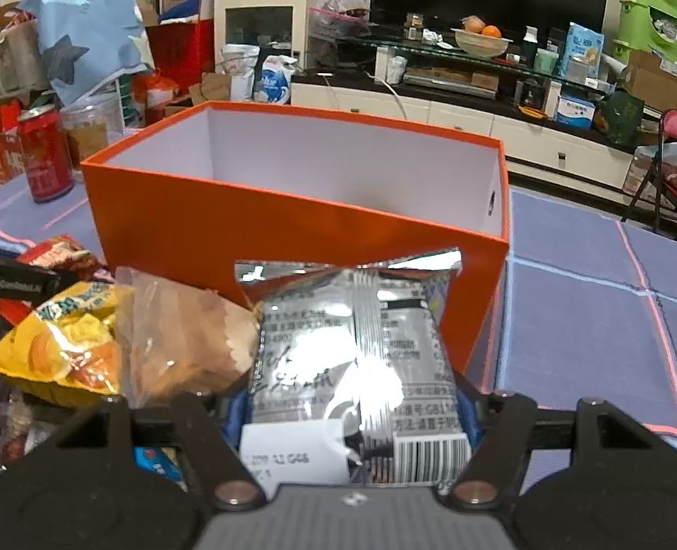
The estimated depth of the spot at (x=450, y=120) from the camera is 1408 mm.
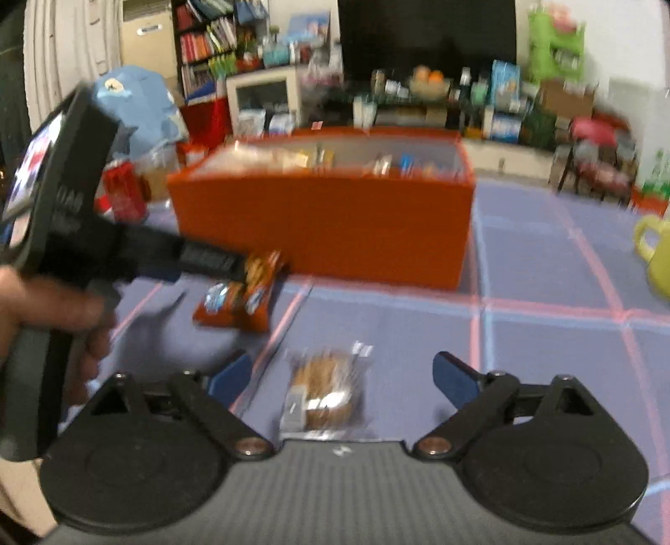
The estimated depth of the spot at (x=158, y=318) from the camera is 257 mm.
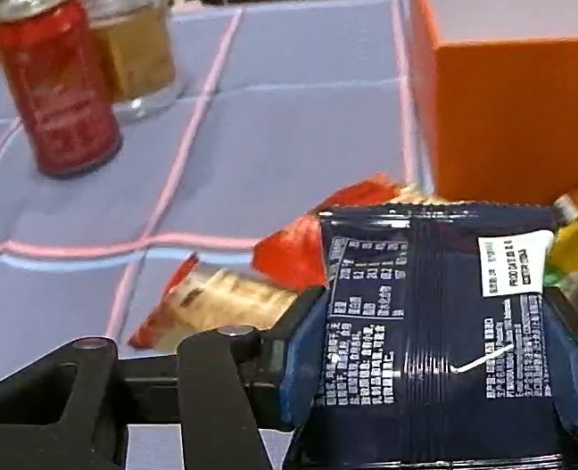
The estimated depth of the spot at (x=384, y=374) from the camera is 124 mm.
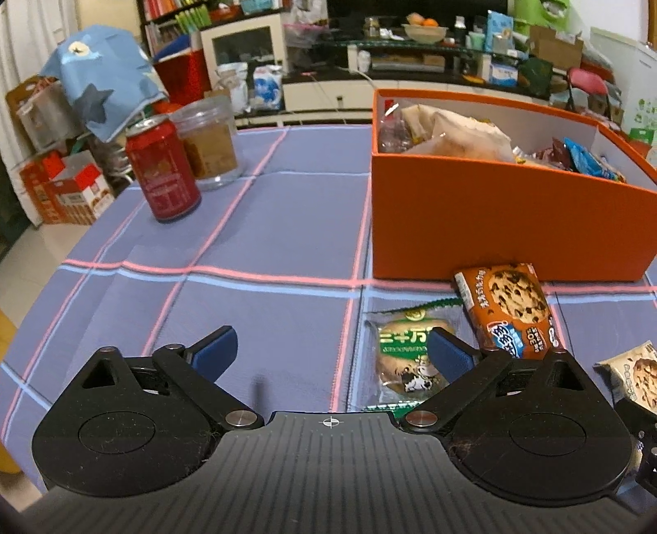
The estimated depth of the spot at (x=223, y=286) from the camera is 240 mm.
